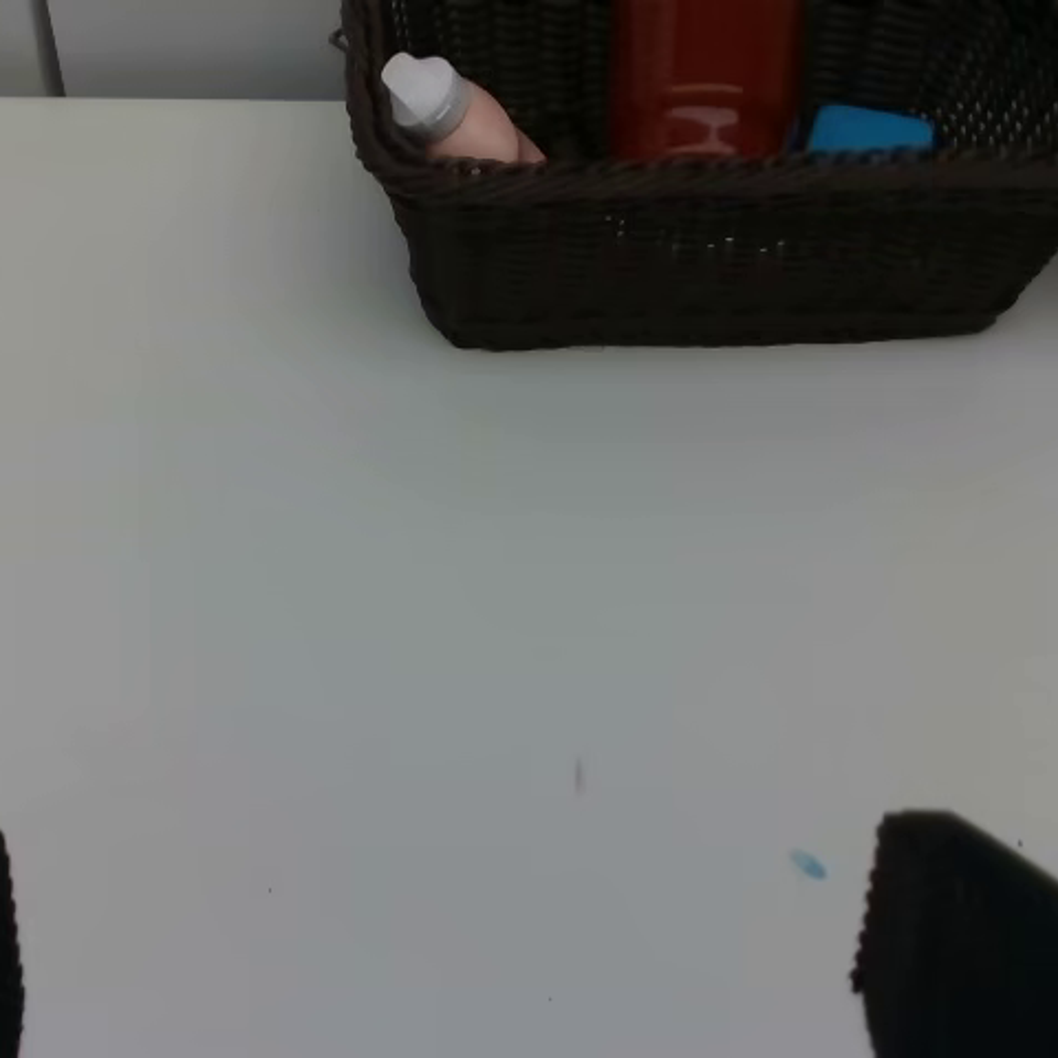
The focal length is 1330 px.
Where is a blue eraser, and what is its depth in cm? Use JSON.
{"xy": [843, 126], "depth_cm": 58.7}
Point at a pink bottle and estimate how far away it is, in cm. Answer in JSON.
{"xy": [441, 109], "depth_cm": 48.2}
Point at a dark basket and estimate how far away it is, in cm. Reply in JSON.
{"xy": [578, 247], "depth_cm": 49.0}
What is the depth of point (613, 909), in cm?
39.3
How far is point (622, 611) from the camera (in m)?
0.464
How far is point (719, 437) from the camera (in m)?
0.521
